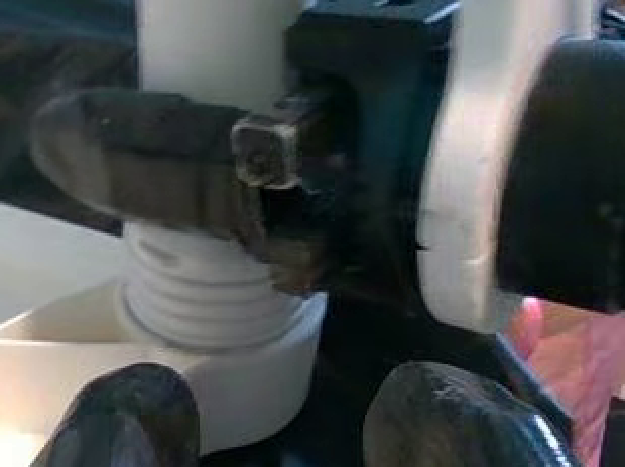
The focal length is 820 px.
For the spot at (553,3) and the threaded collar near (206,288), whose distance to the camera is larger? threaded collar near (206,288)
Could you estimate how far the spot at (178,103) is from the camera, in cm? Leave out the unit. 14.7
